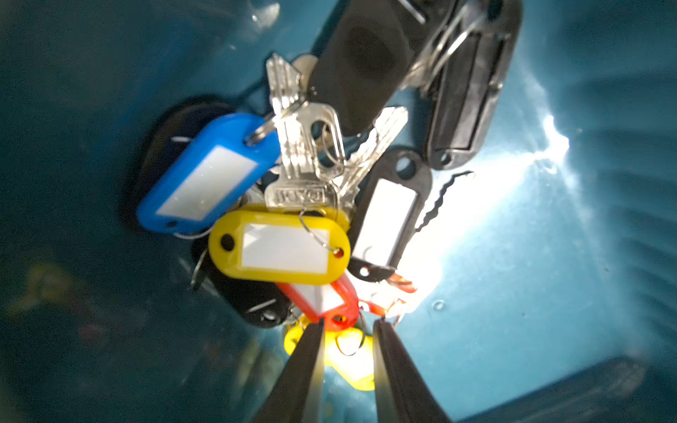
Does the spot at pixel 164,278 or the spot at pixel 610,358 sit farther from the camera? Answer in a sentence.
That would be the spot at pixel 610,358.
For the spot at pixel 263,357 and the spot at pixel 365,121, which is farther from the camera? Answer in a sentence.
That's the spot at pixel 263,357.
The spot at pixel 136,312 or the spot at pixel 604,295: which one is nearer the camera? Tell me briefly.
Closer: the spot at pixel 136,312
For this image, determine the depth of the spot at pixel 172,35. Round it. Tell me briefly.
About 7 centimeters from the camera.
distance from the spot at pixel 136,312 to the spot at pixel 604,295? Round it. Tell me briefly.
Just about 18 centimeters.
